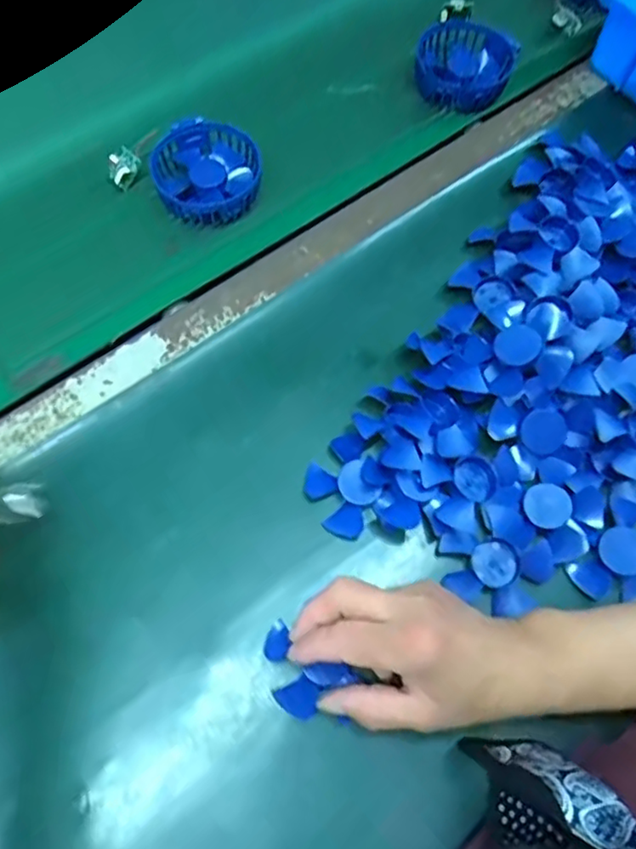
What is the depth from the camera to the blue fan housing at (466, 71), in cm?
60.4
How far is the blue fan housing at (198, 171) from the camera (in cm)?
53.8
